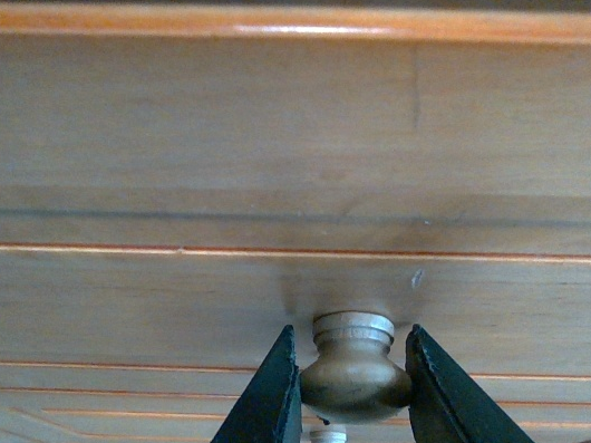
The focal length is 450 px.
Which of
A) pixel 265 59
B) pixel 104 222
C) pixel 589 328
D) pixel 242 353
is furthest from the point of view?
pixel 242 353

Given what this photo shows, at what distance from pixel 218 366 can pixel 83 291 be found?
0.050m

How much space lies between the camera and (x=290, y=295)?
84 millimetres

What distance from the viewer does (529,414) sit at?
0.161 meters

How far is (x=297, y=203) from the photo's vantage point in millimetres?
61

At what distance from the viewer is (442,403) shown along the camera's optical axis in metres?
0.072

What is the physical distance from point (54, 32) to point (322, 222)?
3.9 cm

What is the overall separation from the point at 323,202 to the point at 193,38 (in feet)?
0.088

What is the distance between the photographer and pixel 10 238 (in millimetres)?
70

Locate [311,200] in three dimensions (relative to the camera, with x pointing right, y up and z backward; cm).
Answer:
(0.2, 0.3, -6.0)

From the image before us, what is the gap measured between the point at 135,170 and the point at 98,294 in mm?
37

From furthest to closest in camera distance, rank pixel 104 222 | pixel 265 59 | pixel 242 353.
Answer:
1. pixel 242 353
2. pixel 104 222
3. pixel 265 59

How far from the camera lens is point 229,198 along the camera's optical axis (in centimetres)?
6.1

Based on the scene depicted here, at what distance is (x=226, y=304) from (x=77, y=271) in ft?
0.090

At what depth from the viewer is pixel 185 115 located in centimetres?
5.0

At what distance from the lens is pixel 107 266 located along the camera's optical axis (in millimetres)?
75

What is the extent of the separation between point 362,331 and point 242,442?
0.112 ft

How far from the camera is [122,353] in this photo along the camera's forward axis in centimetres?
11.5

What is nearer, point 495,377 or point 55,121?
point 55,121

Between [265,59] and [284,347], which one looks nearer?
[265,59]

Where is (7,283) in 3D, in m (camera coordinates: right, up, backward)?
(-0.053, -0.012, -0.082)

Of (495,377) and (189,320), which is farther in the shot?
(495,377)

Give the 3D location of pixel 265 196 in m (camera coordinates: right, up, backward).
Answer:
(-0.004, 0.003, -0.060)
